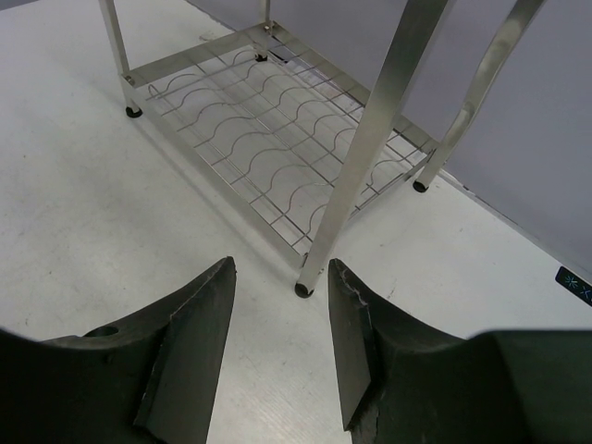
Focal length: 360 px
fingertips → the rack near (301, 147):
17 in
